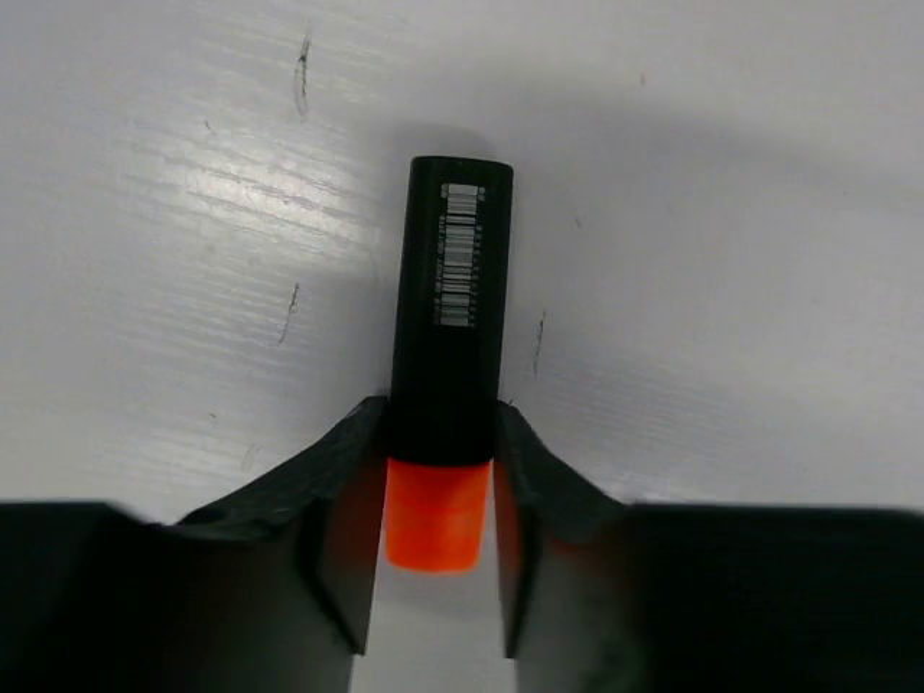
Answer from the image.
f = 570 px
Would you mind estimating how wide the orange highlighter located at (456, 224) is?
2.6 cm
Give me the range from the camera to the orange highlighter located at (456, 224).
13.1 cm
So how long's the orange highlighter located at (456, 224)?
10.3 cm
